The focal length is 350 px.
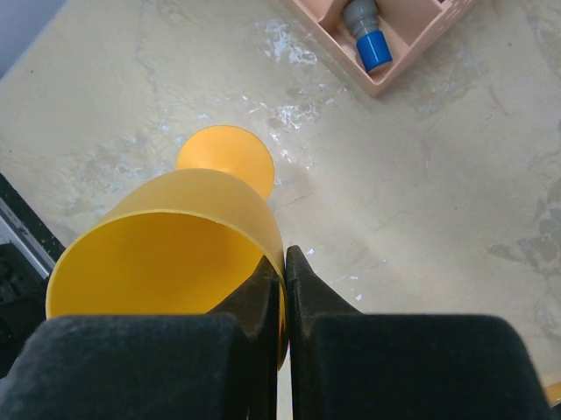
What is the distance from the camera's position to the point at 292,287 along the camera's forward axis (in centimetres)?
9.7

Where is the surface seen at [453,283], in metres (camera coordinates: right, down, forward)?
(0.174, 0.072, 0.357)

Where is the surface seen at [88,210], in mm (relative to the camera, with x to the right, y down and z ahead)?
(-242, -5, 416)

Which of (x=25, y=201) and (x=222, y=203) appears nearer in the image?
(x=222, y=203)

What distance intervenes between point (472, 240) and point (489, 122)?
12.0 centimetres

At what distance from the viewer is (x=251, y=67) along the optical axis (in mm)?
375

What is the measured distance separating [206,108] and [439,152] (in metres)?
0.255

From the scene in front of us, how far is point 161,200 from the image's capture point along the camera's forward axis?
4.14 inches

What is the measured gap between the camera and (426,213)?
0.357 metres

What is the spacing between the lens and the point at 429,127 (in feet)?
1.151

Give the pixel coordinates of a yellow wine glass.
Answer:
(175, 253)

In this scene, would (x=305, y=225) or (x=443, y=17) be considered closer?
(x=443, y=17)

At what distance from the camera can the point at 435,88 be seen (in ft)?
1.141

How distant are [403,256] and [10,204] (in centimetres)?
48.5

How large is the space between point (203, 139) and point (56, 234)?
11.73 inches

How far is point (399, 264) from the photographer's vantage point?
36.4 cm

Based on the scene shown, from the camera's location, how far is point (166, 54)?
1.273 feet
